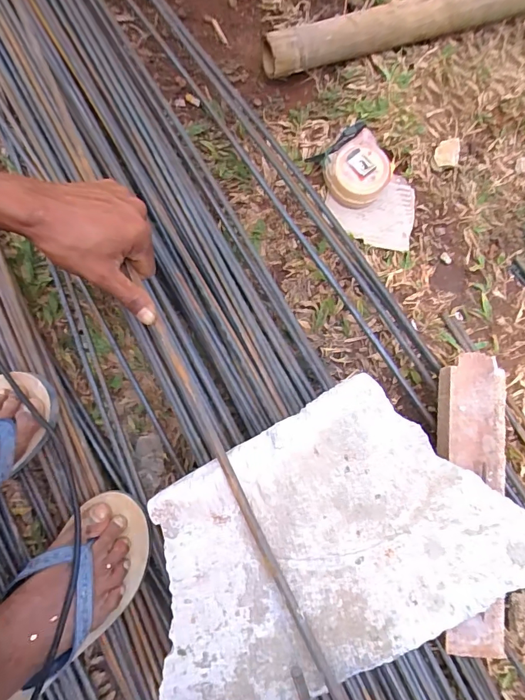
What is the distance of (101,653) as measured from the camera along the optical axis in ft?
1.600

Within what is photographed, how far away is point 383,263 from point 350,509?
33.1 centimetres

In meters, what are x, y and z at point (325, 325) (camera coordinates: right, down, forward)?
(0.079, -0.031, 0.524)

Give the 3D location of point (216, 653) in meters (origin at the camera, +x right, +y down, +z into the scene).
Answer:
(-0.036, 0.242, 0.332)

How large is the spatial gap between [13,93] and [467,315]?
26.46 inches

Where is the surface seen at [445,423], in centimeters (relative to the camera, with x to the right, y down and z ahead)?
(18.9, 7.6, 43.0)

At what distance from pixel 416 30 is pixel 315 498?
2.111 feet

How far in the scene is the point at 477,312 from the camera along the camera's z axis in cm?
53.5

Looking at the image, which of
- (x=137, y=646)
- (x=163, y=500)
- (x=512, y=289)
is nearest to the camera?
(x=163, y=500)

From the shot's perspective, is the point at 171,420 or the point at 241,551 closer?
the point at 241,551

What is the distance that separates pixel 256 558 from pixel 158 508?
9.1cm

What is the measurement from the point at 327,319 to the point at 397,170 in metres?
0.234

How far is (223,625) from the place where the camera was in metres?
0.334

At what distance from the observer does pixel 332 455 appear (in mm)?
338

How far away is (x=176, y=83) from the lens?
60.0cm

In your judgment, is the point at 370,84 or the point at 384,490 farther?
the point at 370,84

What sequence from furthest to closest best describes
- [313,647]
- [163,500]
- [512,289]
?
[512,289] → [163,500] → [313,647]

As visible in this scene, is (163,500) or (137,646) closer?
(163,500)

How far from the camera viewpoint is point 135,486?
0.521 metres

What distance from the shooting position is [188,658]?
33.4cm

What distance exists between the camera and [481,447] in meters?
0.417

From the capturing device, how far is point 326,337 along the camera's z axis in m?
0.525

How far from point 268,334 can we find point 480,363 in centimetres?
22.7
